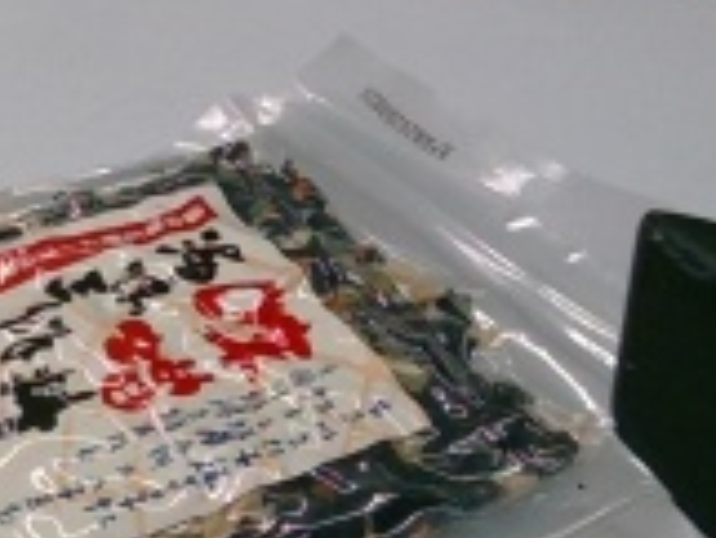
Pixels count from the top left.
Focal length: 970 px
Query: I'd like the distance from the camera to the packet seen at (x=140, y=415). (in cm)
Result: ~18.8 cm
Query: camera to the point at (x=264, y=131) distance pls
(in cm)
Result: ~29.4 cm
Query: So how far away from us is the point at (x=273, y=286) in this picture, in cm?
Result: ~22.2 cm
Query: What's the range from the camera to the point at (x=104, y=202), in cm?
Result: ~25.1 cm
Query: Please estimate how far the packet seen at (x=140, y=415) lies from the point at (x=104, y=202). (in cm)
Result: ~8.2 cm
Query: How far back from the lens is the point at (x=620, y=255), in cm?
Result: ~26.7 cm
